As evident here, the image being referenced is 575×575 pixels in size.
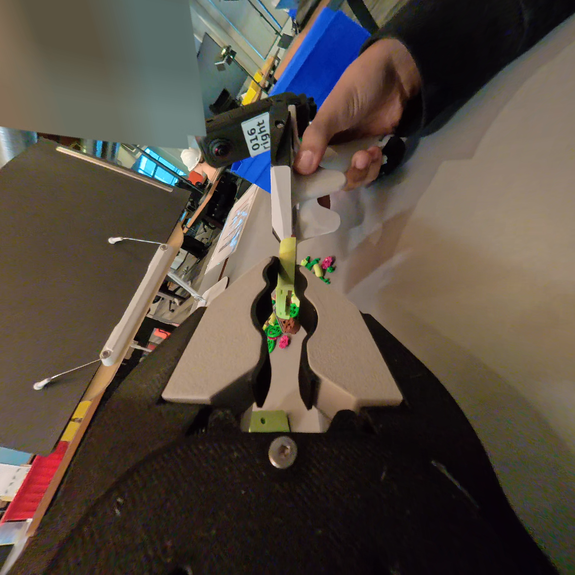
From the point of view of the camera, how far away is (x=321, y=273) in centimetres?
25.8

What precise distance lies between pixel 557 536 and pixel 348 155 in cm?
24.5

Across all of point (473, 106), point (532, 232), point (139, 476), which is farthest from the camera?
point (473, 106)

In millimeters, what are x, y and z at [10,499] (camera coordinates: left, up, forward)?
(3417, -2621, 2980)

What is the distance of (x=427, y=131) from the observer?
0.235 meters

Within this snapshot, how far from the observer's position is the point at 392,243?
205mm

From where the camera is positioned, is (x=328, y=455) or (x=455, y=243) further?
(x=455, y=243)

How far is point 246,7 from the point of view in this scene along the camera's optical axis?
4886 mm

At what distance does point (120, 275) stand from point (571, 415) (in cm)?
50.5

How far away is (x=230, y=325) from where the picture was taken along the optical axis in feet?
0.287

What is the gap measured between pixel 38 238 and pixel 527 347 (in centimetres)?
59.7

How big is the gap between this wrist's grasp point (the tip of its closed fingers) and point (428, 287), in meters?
0.097

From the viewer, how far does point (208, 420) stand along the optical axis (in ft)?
0.199

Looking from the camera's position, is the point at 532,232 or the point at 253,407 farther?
the point at 253,407

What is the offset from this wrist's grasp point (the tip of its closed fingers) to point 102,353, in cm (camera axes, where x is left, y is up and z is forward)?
(26.7, -11.0, 19.6)

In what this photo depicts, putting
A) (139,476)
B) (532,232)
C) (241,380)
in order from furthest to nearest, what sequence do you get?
1. (532,232)
2. (241,380)
3. (139,476)

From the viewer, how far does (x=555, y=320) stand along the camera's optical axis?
10.9 centimetres

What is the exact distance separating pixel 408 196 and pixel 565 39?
0.129 meters

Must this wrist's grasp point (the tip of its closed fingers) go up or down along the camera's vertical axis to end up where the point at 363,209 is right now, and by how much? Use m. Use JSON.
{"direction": "up", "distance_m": 0.069}

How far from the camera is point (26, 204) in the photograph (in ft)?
1.323

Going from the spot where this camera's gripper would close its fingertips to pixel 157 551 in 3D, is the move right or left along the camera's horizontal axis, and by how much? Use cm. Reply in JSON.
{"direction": "left", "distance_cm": 2.1}

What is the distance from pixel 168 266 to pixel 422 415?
455mm

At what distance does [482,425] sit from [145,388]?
0.143 m

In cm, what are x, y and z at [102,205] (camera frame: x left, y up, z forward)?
(33.3, 14.7, 43.5)

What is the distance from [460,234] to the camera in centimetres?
16.2

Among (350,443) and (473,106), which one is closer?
(350,443)

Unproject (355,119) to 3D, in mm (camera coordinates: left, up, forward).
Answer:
(-57, 140, 200)
